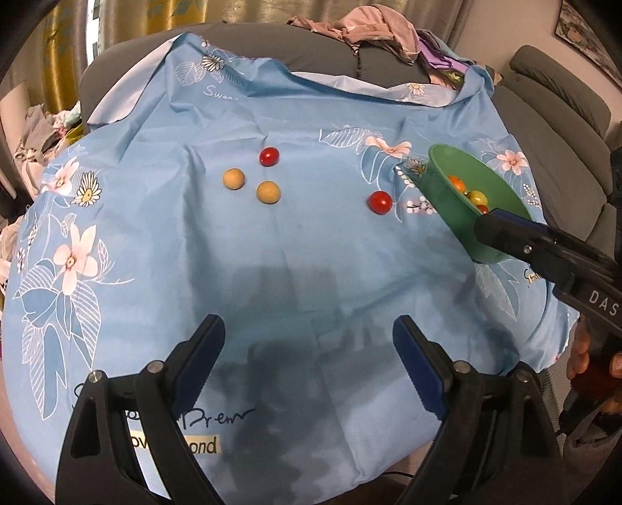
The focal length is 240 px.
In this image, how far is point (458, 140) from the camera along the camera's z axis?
59.5 centimetres

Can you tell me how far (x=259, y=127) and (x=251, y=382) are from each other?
1.091 ft

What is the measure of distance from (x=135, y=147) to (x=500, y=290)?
558mm

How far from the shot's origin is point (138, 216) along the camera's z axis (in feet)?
0.703

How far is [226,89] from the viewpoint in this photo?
1.427ft

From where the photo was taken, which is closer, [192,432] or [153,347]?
[192,432]

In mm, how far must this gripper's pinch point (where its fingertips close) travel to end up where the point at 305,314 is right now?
67

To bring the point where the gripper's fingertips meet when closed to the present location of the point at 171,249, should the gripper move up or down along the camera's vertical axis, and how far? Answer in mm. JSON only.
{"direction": "up", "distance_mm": 38}

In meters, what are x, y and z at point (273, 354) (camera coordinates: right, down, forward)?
(-0.024, 0.064, 0.141)

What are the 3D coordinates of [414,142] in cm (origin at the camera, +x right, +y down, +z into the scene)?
(22.9, -24.8, 45.3)

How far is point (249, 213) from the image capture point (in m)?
0.251

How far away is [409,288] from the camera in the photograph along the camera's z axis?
0.195 meters

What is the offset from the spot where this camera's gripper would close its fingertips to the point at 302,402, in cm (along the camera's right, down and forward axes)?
(-0.6, 6.3, 0.5)

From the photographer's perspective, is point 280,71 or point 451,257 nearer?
point 451,257

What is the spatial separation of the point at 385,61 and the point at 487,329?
727 mm

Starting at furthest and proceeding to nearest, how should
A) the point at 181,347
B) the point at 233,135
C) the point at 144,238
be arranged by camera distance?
the point at 233,135 → the point at 144,238 → the point at 181,347

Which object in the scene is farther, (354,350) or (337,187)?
(337,187)

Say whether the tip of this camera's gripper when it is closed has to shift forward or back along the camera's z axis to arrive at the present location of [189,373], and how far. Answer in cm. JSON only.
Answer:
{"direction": "back", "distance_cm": 6.1}

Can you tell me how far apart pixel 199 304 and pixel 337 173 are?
25.5 centimetres

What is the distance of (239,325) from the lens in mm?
177

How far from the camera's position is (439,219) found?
257 mm

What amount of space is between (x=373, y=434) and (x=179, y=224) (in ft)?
0.784

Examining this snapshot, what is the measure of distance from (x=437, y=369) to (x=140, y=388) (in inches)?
3.91

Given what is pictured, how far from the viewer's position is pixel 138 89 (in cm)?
33.4

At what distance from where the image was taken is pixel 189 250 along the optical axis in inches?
7.04

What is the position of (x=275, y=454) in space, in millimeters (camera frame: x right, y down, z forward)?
(-24, 133, 115)

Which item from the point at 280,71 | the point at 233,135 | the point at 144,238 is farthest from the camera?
the point at 280,71
